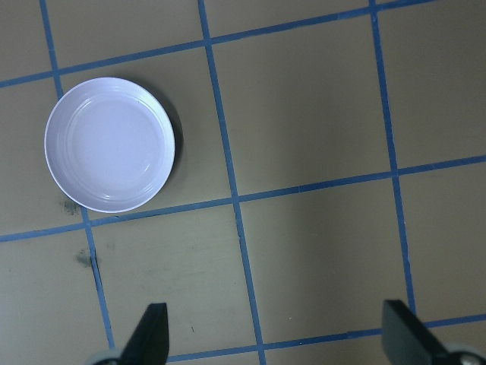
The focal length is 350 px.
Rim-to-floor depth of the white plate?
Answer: 2.1 centimeters.
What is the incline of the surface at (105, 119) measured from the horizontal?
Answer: 2 degrees.
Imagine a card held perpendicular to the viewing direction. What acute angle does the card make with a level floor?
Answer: 7 degrees.
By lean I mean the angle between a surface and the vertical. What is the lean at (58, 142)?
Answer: 54 degrees.
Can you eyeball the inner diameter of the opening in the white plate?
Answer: 18.7 centimeters.
